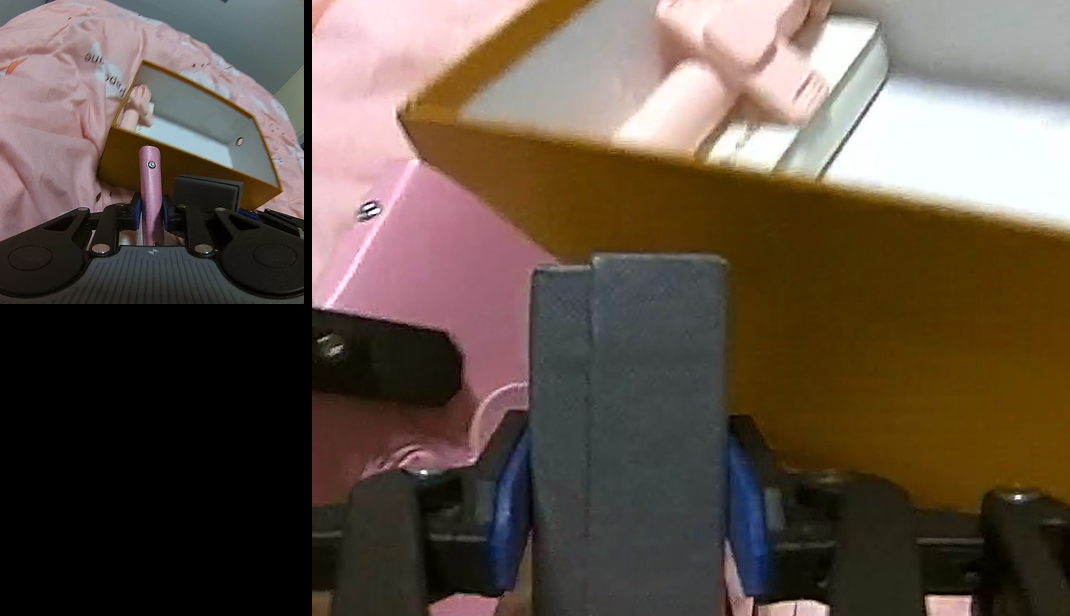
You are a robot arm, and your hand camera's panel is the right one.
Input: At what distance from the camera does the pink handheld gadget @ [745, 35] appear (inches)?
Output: 12.5in
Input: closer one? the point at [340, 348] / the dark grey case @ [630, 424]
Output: the dark grey case @ [630, 424]
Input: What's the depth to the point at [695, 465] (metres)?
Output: 0.124m
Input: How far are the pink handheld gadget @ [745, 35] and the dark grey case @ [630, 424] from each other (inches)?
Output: 9.0in
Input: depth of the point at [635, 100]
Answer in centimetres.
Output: 32.2cm
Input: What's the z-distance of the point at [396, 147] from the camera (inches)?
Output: 13.1in
